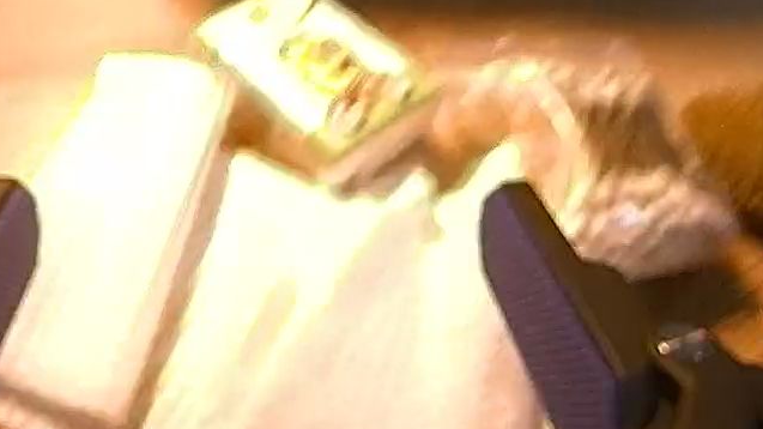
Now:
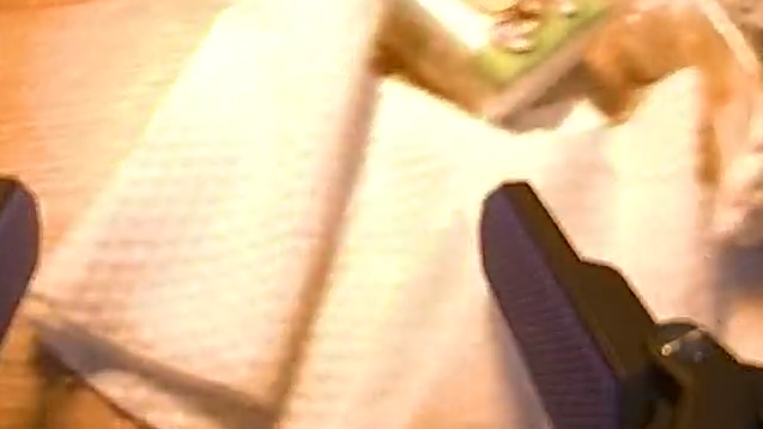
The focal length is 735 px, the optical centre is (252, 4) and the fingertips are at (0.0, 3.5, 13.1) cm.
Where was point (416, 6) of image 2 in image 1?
[259, 93]
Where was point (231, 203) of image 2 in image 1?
[94, 259]
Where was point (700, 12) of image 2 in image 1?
[529, 90]
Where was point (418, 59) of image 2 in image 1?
[265, 137]
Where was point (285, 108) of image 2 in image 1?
[143, 179]
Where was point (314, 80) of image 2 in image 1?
[169, 156]
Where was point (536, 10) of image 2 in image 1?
[369, 93]
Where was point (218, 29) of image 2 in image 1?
[87, 112]
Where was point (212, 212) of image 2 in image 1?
[78, 266]
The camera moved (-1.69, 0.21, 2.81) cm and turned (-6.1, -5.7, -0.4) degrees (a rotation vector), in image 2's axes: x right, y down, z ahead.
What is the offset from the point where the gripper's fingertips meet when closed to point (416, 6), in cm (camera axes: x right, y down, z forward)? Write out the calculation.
In image 1: (259, 93)
Lens distortion: small
Corrected for the turn = (259, 93) rotated by (6.1, 5.7, 0.4) degrees = (332, 15)
Shift in x = 332 - 416 = -84 px
Pixels from centre = 332 - 252 = 80 px
Depth = (focal length · move right - pixels from centre · move ahead) / shift = (735 · (-1.69) - 80 · 2.81) / (-84) = (-1242.15 - 224.8) / (-84) = -1466.95 / (-84) = 17.5 cm
Right of the camera = (x - centre x) · depth / focal length = (416 - 252) · 17.5 / 735 = 3.9 cm
Down from the camera = (y - centre y) · depth / focal length = (6 - 4) · 17.5 / 735 = 0.0 cm
Offset = (right, down, depth) - fingertips = (3.9, 0.0, 17.5) - (0.0, 3.5, 13.1) = (3.9, -3.5, 4.4) cm
Is that point where the fingertips would close? no
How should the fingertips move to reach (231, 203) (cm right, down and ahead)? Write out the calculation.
In image 1: (94, 259)
Lens distortion: too large to triangulate
Depth ≈ 14.4 cm
Right of the camera = (x - centre x) · depth / focal length = (231 - 252) · 14.4 / 735 = -0.4 cm
Down from the camera = (y - centre y) · depth / focal length = (203 - 4) · 14.4 / 735 = 3.9 cm
Offset = (right, down, depth) - fingertips = (-0.4, 3.9, 14.4) - (0.0, 3.5, 13.1) = (-0.4, 0.4, 1.3) cm
Is that point where the fingertips would close? maybe
